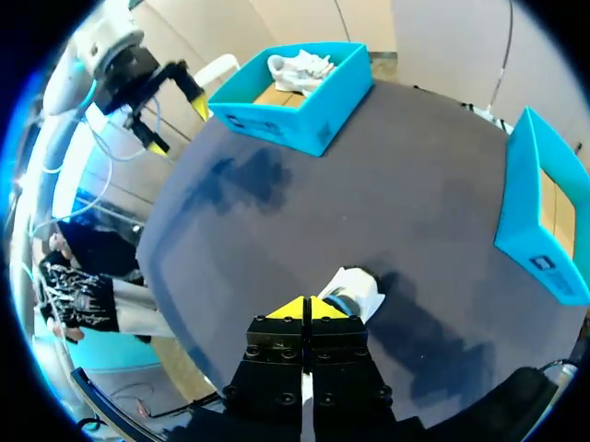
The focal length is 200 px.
Input: Looking at this photo, what's the depth of the spot at <355, 175>? Roughly is fine.
Output: It's 15 inches away.
Input: The spot at <427, 286> — depth? Roughly is fine.
Output: I'd estimate 11 inches.
Input: The spot at <221, 70> and the spot at <191, 261>: distance? Roughly is fine.
Output: About 64 inches.
Input: How far does the spot at <318, 167> lie from the point of view of this shot? Roughly is fine.
Output: Maybe 16 inches.
Input: Find the distance between the spot at <221, 70> and the camera. Roughly is fine.
Output: Around 44 inches.
Input: how far is the spot at <355, 175> from the spot at <431, 225> in real life
Roughly is fine.
Output: Roughly 7 inches in a straight line.
Input: please estimate depth for the spot at <191, 261>
Roughly is fine.
Output: The depth is 18 inches.
